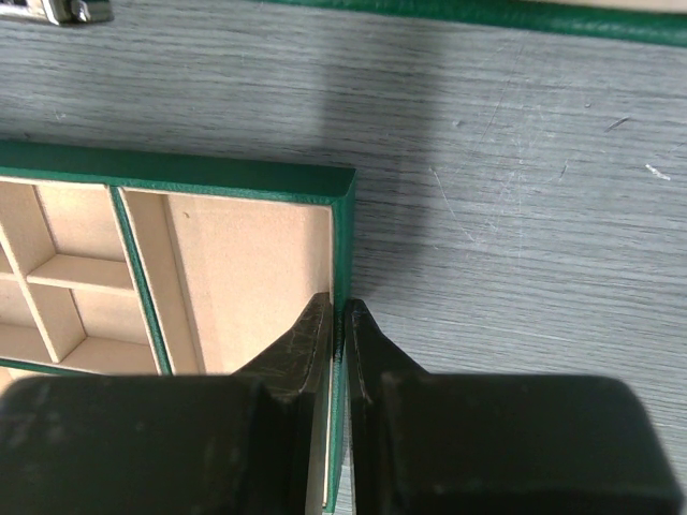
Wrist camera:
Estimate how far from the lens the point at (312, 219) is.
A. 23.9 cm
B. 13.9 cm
B
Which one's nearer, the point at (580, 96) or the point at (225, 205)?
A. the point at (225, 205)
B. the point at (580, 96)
B
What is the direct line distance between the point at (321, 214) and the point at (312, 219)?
0.4 cm
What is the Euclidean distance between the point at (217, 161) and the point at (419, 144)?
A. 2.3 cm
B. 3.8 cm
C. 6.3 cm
C
